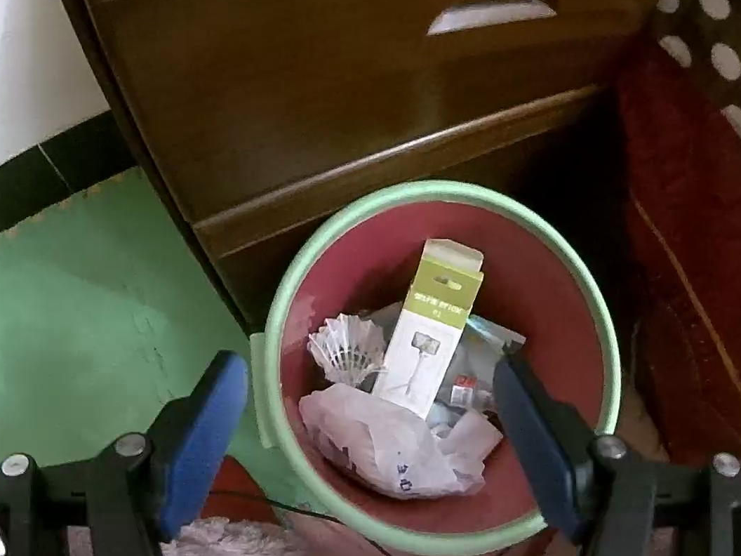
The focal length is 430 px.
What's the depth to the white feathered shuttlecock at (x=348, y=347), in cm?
Somewhere near 36.1 cm.
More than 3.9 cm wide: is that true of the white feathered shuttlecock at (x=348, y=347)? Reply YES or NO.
YES
